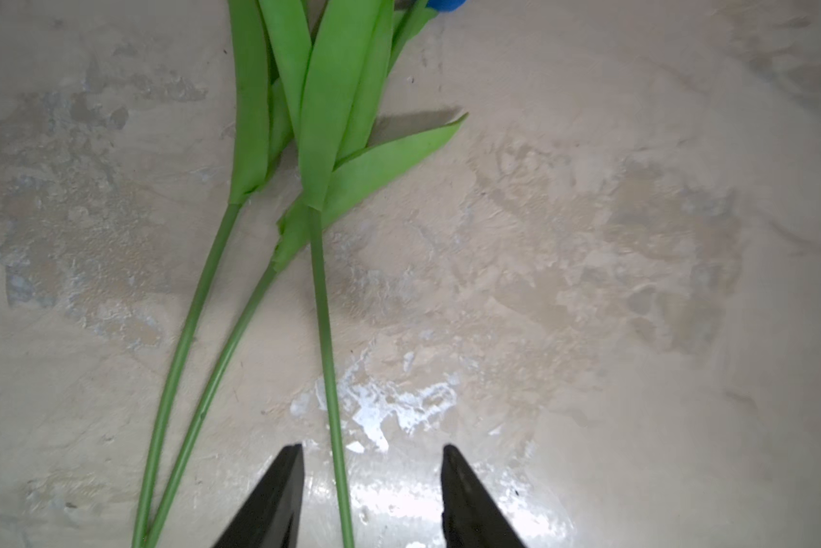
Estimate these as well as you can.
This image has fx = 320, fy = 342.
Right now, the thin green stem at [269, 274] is 90 mm from the gripper tips.
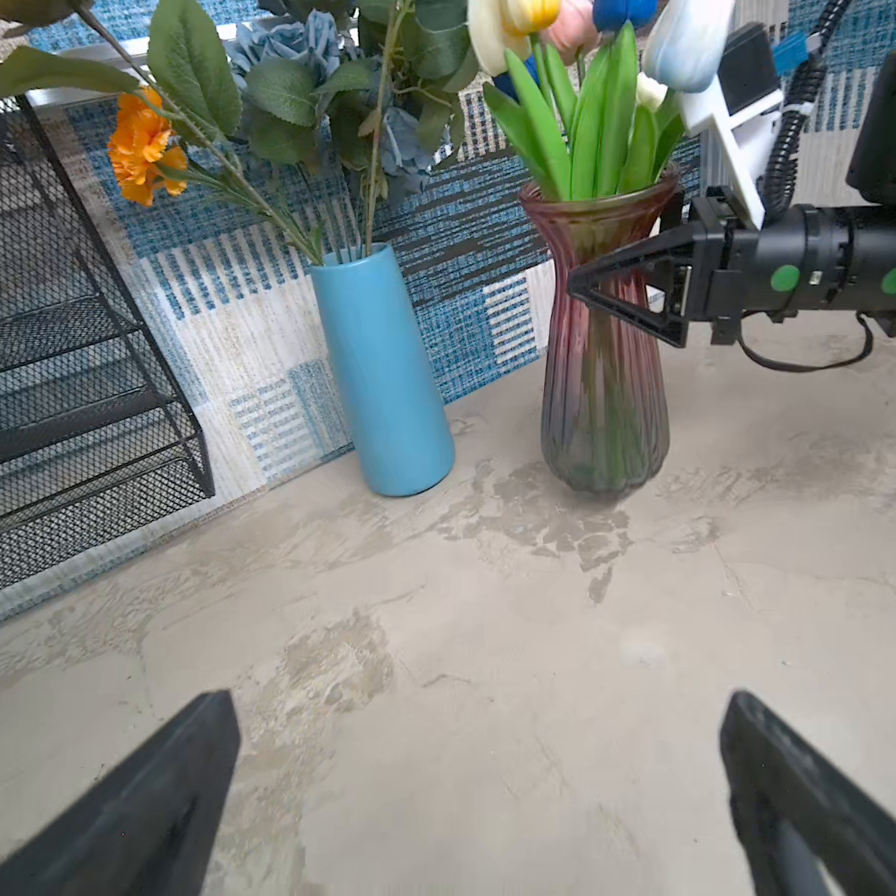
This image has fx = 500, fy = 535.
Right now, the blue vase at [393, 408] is 376 mm from the gripper tips.
